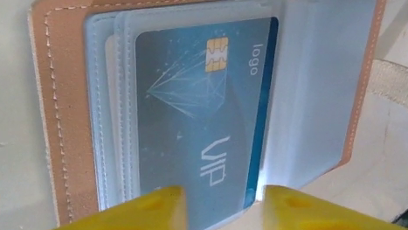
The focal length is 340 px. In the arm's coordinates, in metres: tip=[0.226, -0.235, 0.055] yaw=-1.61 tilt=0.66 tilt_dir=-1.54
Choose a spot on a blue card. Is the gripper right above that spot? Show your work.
Blue card: at (200, 119)
Where the gripper would land: (167, 149)
Error right in the image: about 0.014 m
Error up in the image: about 0.007 m
Image right, in the arm's axes = (cos(yaw), sin(yaw)) = (cos(-1.61), sin(-1.61)) = (-0.039, -0.999)
Image up, in the arm's axes = (-sin(yaw), cos(yaw)) = (0.999, -0.039)
Move = error right * image right + error up * image up = 0.014 * (-0.039, -0.999) + 0.007 * (0.999, -0.039) = (0.006, -0.014) m
Goal = tip + move = (0.226, -0.235) + (0.006, -0.014) = (0.232, -0.249) m
Length of the move = sqrt(0.006^2 + (-0.014)^2) = 0.015 m
Lined up (within 0.02 m)? 0.015 < 0.02, so yes
